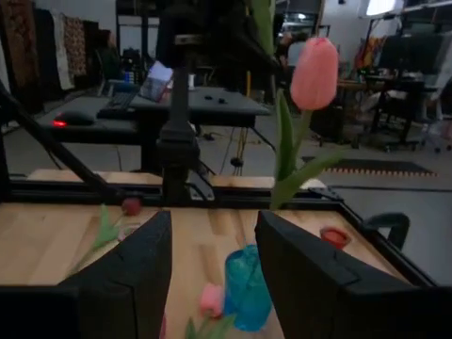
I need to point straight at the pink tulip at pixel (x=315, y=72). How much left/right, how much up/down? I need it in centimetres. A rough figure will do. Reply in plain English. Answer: In the plane at right angles to the fingers, the tool must move to align with the pink tulip at pixel (x=315, y=72) by 7 centimeters to the right and 5 centimeters up.
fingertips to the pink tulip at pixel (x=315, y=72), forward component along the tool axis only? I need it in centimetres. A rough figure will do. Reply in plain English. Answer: To be level with the pink tulip at pixel (x=315, y=72), the gripper must still advance 11 centimeters.
